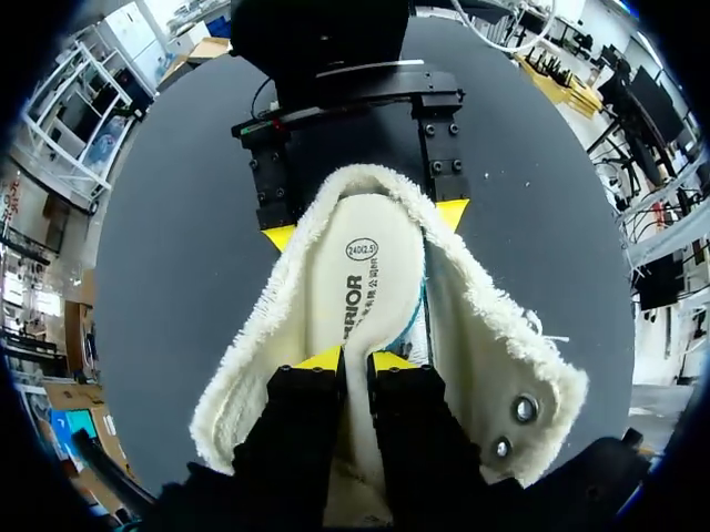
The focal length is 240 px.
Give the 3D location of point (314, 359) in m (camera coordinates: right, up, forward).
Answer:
(-0.017, -0.040, 0.088)

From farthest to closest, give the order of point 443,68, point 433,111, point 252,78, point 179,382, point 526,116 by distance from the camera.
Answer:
point 252,78
point 443,68
point 526,116
point 179,382
point 433,111

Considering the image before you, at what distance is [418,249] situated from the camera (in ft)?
0.36

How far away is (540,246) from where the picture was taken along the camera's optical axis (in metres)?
0.14

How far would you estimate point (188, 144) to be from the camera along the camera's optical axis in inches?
7.84

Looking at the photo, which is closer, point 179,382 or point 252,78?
point 179,382

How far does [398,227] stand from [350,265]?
0.100ft

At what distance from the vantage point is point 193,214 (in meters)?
0.17

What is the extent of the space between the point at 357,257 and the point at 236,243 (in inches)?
3.95

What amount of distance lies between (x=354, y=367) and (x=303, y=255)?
58 mm

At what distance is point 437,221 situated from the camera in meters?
0.10

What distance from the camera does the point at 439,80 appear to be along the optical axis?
0.09 m

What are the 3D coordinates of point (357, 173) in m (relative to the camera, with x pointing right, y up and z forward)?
(0.000, 0.046, 0.119)

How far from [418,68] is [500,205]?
115 mm

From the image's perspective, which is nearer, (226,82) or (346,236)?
(346,236)

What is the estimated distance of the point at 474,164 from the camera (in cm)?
15.9

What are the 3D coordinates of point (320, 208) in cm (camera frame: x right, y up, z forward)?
(-1.9, 2.7, 12.0)

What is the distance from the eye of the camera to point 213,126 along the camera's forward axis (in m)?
0.20

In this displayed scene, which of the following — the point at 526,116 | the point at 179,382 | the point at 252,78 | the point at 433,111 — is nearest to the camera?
the point at 433,111

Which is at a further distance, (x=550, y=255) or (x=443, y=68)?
(x=443, y=68)

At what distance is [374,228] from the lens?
11.7 cm

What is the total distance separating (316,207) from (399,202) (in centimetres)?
4.3

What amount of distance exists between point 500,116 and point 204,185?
29.8cm
